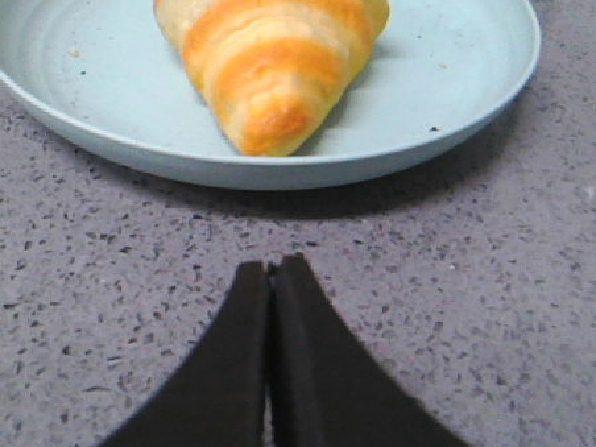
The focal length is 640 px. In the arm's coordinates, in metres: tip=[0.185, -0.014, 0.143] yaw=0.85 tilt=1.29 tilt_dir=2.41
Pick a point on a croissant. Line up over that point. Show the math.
Croissant: at (273, 28)
Going straight down, the gripper lands at: (283, 424)
Gap right in the image ≈ -0.001 m
Gap up in the image ≈ 0.106 m
Image right, in the arm's axes = (cos(yaw), sin(yaw)) = (cos(0.85), sin(0.85)) = (0.660, 0.751)
Image up, in the arm's axes = (-sin(yaw), cos(yaw)) = (-0.751, 0.660)
Move = gap right × image right + gap up × image up = -0.001 × (0.660, 0.751) + 0.106 × (-0.751, 0.660) = (-0.080, 0.069) m
New position = tip + move = (0.185, -0.014) + (-0.080, 0.069) = (0.105, 0.055) m
Distance to move = √((-0.080)² + 0.069²) = 0.106 m
Lined up to begin with (within 0.02 m)? 0.106 ≥ 0.02, so no
